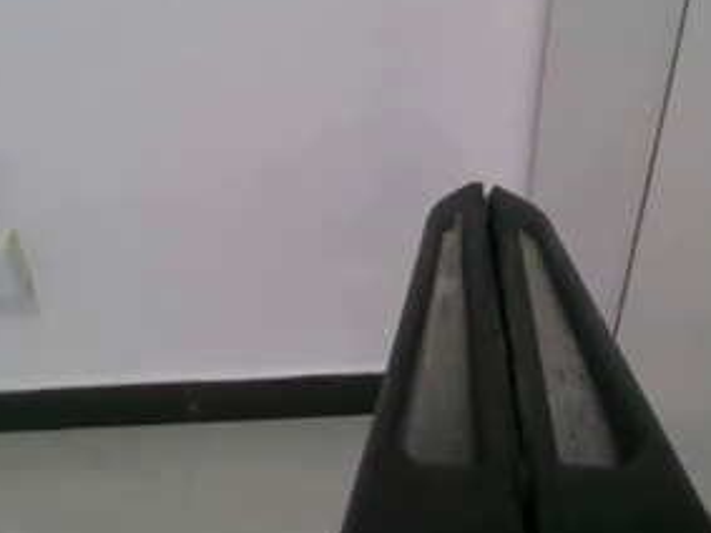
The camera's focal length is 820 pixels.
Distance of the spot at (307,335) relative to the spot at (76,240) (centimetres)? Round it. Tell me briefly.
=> About 28 cm, straight-line.
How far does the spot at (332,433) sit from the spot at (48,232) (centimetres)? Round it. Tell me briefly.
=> Around 41 cm.
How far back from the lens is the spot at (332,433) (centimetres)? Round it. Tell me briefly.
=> Around 103 cm.
